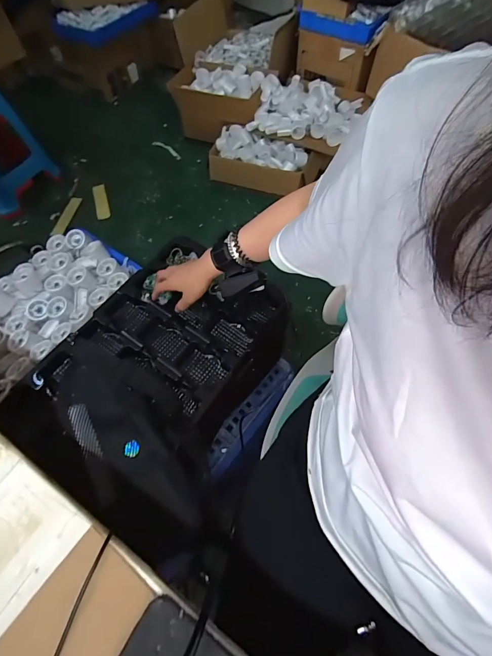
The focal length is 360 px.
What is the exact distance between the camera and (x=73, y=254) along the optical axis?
100.4 centimetres

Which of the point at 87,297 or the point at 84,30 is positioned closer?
the point at 87,297

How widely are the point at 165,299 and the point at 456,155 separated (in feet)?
1.98

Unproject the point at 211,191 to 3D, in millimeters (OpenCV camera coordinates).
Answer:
(-158, -614, 1518)

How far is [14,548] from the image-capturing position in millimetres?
322

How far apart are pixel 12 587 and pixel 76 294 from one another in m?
0.71

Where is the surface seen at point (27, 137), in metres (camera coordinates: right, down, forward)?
(-0.983, -0.858, 1.478)

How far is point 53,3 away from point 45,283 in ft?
6.16

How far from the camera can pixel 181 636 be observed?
0.28 meters

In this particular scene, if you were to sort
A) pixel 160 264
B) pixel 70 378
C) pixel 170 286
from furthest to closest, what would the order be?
pixel 160 264 > pixel 170 286 > pixel 70 378

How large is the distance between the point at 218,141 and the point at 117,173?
1.830ft

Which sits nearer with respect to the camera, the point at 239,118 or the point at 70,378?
the point at 70,378

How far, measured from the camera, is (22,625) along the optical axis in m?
0.30

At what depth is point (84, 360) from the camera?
0.51 metres

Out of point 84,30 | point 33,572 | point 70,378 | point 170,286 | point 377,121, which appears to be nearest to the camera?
point 377,121

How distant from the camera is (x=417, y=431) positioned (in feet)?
0.75

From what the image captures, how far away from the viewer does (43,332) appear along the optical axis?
34.12 inches

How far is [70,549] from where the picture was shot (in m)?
0.32

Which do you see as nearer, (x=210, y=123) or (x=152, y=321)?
(x=152, y=321)

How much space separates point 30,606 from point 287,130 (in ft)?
5.06

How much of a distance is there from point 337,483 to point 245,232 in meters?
0.33

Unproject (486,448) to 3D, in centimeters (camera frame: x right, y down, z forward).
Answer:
(12.8, 6.3, 20.3)

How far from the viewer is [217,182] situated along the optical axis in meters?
1.50
